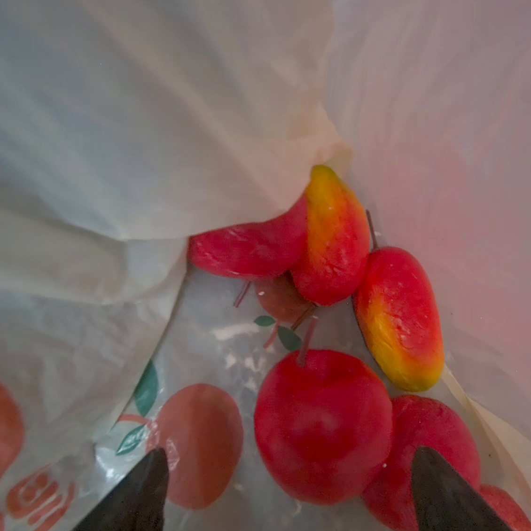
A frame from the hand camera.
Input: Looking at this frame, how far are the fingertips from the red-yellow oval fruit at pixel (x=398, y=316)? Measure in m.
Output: Around 0.110 metres
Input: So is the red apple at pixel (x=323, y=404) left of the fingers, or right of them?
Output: Right
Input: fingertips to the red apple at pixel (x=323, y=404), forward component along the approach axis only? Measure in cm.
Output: Around 3.4 centimetres
